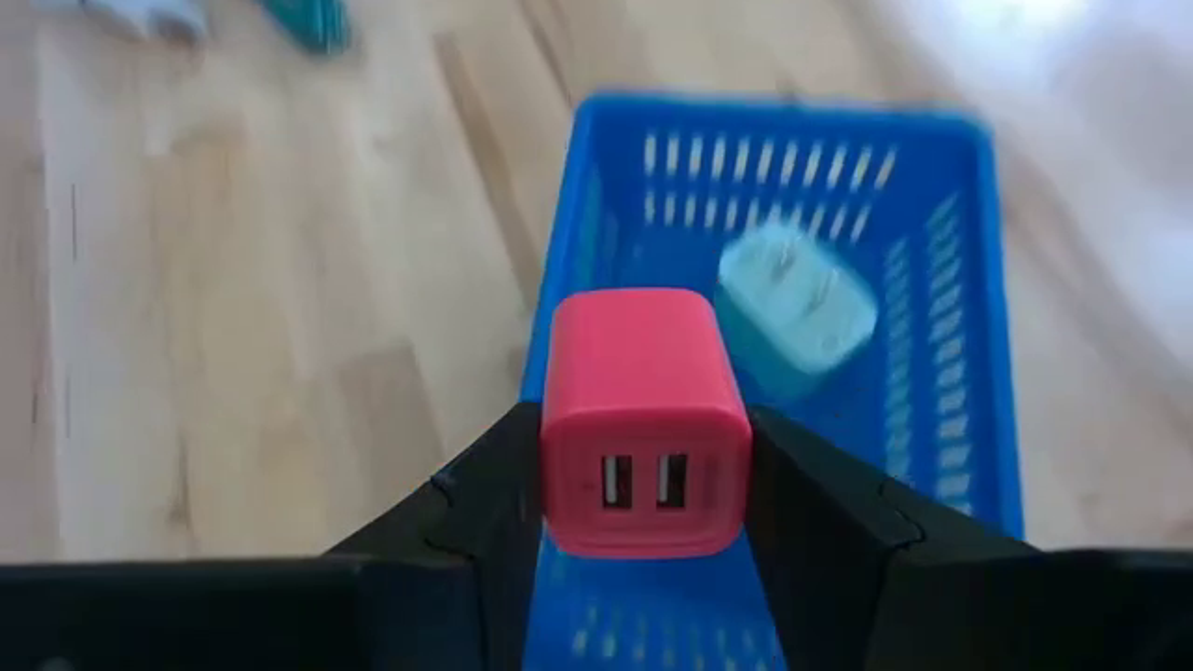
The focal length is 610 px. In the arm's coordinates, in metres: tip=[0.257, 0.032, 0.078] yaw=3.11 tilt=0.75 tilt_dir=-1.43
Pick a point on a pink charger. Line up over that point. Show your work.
Pink charger: at (644, 437)
Where the gripper would land: (651, 432)
Error right in the image ≈ 0.000 m
Error up in the image ≈ -0.005 m
Image right, in the arm's axes = (cos(yaw), sin(yaw)) = (cos(3.11), sin(3.11)) = (-1.000, 0.032)
Image up, in the arm's axes = (-sin(yaw), cos(yaw)) = (-0.032, -1.000)
Move = error right × image right + error up × image up = 0.000 × (-1.000, 0.032) + (-0.005) × (-0.032, -1.000) = (0.000, 0.005) m
New position = tip + move = (0.257, 0.032) + (0.000, 0.005) = (0.257, 0.037) m
Distance to move = √(0.000² + 0.005²) = 0.005 m
Lined up before moving (within 0.02 m)? 0.005 < 0.02, so yes
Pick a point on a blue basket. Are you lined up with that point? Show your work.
Blue basket: at (690, 166)
Where the gripper would land: (651, 432)
Error right in the image ≈ 0.012 m
Error up in the image ≈ 0.095 m
Image right, in the arm's axes = (cos(yaw), sin(yaw)) = (cos(3.11), sin(3.11)) = (-1.000, 0.032)
Image up, in the arm's axes = (-sin(yaw), cos(yaw)) = (-0.032, -1.000)
Move = error right × image right + error up × image up = 0.012 × (-1.000, 0.032) + 0.095 × (-0.032, -1.000) = (-0.015, -0.095) m
New position = tip + move = (0.257, 0.032) + (-0.015, -0.095) = (0.242, -0.063) m
Distance to move = √((-0.015)² + (-0.095)²) = 0.096 m
Lined up (within 0.02 m)? 0.096 ≥ 0.02, so no
